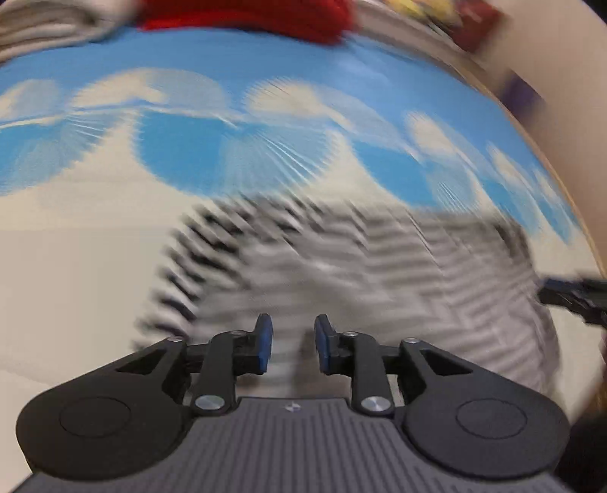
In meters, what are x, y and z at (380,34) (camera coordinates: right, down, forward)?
(0.365, -0.969, 0.936)

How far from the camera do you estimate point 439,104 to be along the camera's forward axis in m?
0.646

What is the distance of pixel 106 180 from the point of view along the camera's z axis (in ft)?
0.843

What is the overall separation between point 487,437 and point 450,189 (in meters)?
0.469

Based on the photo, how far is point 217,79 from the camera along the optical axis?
1.357 ft

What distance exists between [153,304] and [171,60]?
1.609 feet

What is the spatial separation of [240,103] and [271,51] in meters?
0.281

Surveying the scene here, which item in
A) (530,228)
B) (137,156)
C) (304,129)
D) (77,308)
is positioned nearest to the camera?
(77,308)

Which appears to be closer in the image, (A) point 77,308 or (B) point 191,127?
(A) point 77,308

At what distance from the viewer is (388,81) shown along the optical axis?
2.011ft

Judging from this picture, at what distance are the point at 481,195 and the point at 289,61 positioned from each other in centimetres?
49.3

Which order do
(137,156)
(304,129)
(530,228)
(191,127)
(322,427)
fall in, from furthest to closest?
1. (530,228)
2. (304,129)
3. (191,127)
4. (137,156)
5. (322,427)

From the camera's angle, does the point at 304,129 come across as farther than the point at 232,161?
Yes

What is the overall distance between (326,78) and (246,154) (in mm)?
335

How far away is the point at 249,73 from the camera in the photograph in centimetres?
44.9

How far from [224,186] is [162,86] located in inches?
10.20

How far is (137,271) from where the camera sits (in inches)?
8.79

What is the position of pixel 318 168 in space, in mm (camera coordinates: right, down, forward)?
(25, -109, 354)

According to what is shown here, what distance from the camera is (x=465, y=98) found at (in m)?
0.796

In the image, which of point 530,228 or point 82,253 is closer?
point 82,253

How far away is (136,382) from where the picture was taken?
0.199 ft

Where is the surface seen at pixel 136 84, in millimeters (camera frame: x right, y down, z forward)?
(-277, -286, 357)

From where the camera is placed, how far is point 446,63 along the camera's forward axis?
1.074 meters
